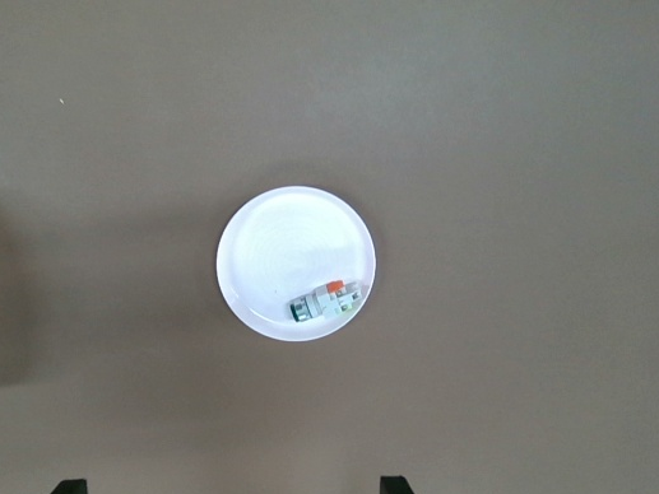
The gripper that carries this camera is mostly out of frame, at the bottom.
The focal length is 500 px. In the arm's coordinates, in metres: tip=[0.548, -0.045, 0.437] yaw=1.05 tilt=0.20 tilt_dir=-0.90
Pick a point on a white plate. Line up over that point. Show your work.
White plate: pixel (293, 241)
Where the gripper would land: (281, 246)
Gap right in the picture ≈ 0.014 m
Gap up in the picture ≈ 0.006 m
Picture right, in the arm's axes = (cos(yaw), sin(yaw)) = (cos(1.05), sin(1.05)) = (0.498, 0.867)
Picture up, in the arm's axes = (-sin(yaw), cos(yaw)) = (-0.867, 0.498)
Move = gap right × picture right + gap up × picture up = 0.014 × (0.498, 0.867) + 0.006 × (-0.867, 0.498) = (0.002, 0.015) m
Goal = tip + move = (0.548, -0.045) + (0.002, 0.015) = (0.550, -0.030) m
Length of the move = √(0.002² + 0.015²) = 0.015 m
Lined up before moving (within 0.02 m)? 0.015 < 0.02, so yes
